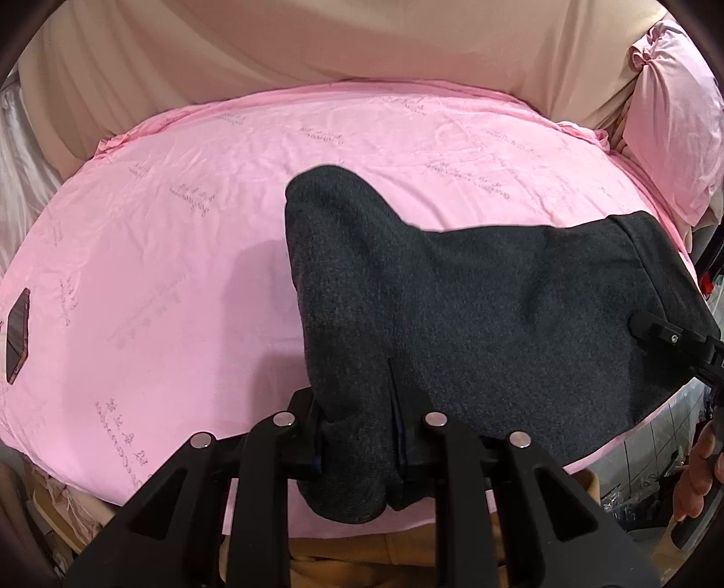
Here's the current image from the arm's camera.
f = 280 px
Is it the case that the point at (x=295, y=257) is closer to the camera than the point at (x=268, y=216)? (yes/no)
yes
Which object lies further away from the lens, the point at (x=462, y=366) or the point at (x=178, y=233)? Answer in a sentence.
The point at (x=178, y=233) is further away.
Could you estimate how far the pink bed sheet at (x=180, y=249) is from the camera? Tell me briefly. Write 'none' for anything that's not in the picture.
Looks like 23.4 cm.
